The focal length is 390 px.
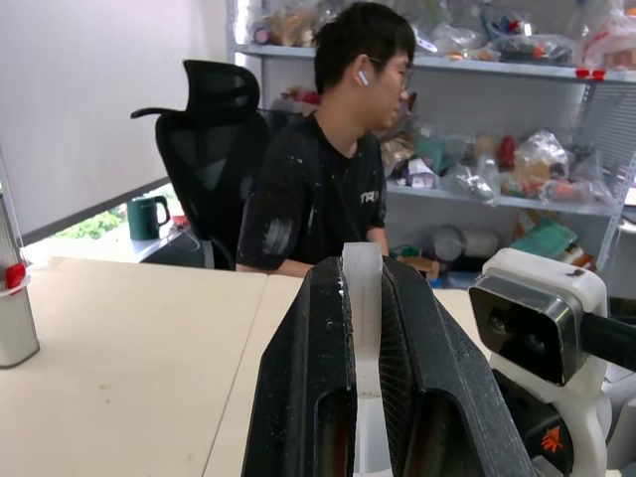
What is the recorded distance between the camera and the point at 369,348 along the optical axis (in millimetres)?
89

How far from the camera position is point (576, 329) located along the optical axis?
0.143 m

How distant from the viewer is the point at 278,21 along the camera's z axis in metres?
1.402

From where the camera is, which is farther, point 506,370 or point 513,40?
point 513,40

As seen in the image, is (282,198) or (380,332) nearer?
(380,332)

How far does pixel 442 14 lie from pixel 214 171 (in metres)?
1.012

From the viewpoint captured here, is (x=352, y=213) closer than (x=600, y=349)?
No

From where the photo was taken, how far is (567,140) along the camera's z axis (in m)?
1.528

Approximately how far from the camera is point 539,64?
1304mm

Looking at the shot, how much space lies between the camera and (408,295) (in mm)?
80

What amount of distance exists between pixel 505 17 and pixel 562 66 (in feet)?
0.847

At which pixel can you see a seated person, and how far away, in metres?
(324, 169), 0.876 metres

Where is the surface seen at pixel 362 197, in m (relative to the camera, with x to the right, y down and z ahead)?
(0.107, -0.107, 0.948)

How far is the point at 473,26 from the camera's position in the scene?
4.484 ft

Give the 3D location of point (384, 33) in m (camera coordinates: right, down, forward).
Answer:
(0.131, -0.412, 0.768)

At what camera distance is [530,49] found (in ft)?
4.232

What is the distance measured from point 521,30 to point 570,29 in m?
0.159

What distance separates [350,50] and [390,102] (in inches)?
5.21
